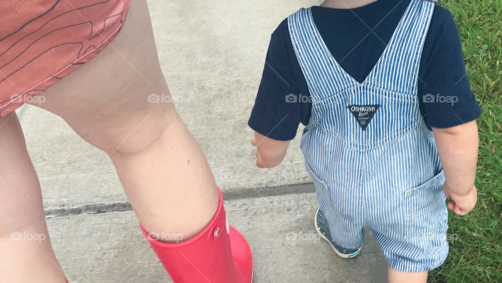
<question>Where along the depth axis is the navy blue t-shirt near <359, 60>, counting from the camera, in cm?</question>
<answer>It's 80 cm away.</answer>
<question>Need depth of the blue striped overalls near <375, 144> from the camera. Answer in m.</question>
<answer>0.86 m or so.</answer>
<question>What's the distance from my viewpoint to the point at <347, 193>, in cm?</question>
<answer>It's roughly 91 cm from the lens.</answer>
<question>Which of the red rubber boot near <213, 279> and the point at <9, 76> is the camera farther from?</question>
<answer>It would be the red rubber boot near <213, 279>.</answer>
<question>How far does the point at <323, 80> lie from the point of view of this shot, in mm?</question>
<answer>It's roughly 820 mm from the lens.</answer>
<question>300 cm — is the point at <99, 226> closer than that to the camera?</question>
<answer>yes</answer>
